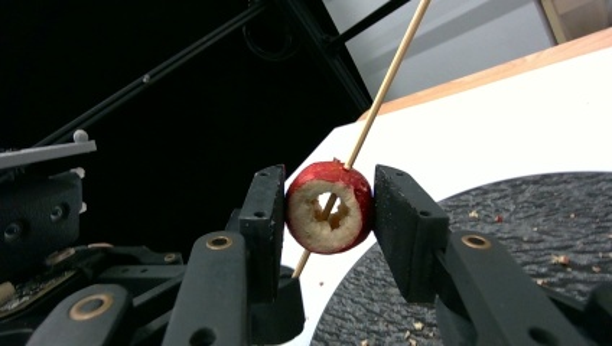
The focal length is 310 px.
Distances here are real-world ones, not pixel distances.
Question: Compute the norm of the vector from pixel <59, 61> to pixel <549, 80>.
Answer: Measured point to point, pixel <59, 61> and pixel <549, 80> are 1236 mm apart.

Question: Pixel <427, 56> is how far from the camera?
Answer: The depth of pixel <427, 56> is 1528 mm.

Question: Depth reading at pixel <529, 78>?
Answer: The camera is separated from pixel <529, 78> by 321 mm.

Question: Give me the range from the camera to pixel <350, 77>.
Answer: From the lens, pixel <350, 77> is about 1510 mm away.

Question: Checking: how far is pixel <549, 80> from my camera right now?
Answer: Pixel <549, 80> has a depth from the camera of 296 mm.

